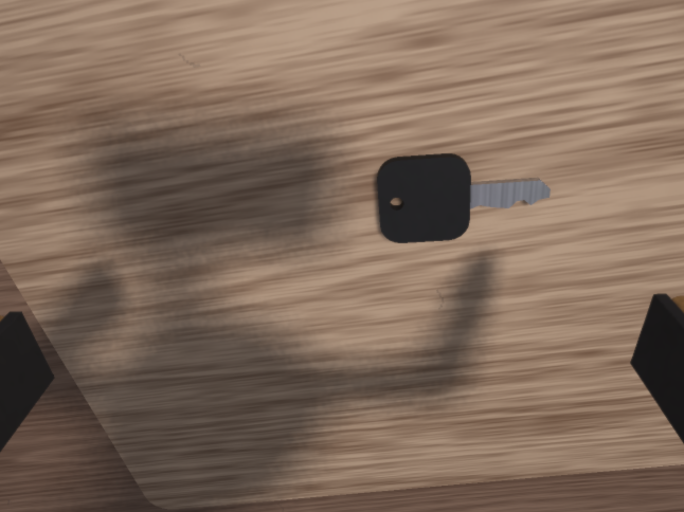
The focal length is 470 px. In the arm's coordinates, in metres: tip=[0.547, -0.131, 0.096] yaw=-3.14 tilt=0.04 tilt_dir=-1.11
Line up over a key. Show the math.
Key: at (441, 197)
Spot straight below the gripper: (350, 192)
Error right in the picture: about 0.026 m
Error up in the picture: about 0.000 m
Picture right, in the arm's axes = (cos(yaw), sin(yaw)) = (cos(-3.14), sin(-3.14)) = (-1.000, -0.002)
Picture up, in the arm's axes = (-sin(yaw), cos(yaw)) = (0.002, -1.000)
Move = error right * picture right + error up * picture up = 0.026 * (-1.000, -0.002) + 0.000 * (0.002, -1.000) = (-0.026, 0.000) m
Target = tip + move = (0.547, -0.131) + (-0.026, 0.000) = (0.521, -0.131) m
Distance to move = sqrt((-0.026)^2 + 0.000^2) = 0.026 m
Already lined up (within 0.02 m)? 0.026 >= 0.02, so no
